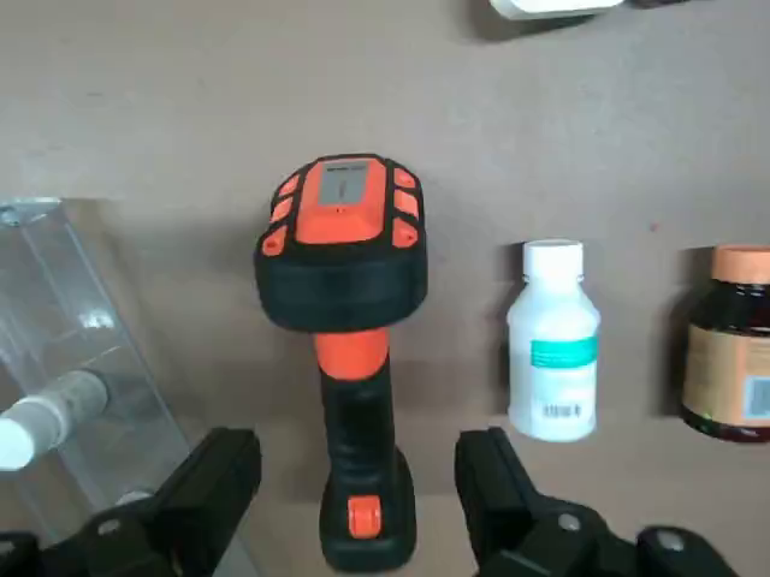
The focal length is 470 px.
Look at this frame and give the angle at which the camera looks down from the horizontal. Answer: 77°
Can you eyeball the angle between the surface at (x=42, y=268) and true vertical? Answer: 90°
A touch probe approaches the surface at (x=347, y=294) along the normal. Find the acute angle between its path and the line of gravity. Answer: 1°
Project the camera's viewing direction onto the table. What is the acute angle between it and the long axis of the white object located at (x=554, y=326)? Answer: 4°
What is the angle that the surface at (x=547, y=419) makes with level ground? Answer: 23°
